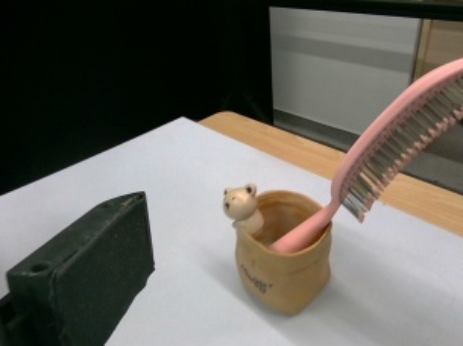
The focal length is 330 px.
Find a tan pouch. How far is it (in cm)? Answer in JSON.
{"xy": [284, 278], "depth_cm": 24.4}
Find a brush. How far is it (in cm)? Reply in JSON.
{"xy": [454, 88], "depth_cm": 18.2}
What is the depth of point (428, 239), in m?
0.34
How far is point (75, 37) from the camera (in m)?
1.07
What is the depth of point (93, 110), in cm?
122.8
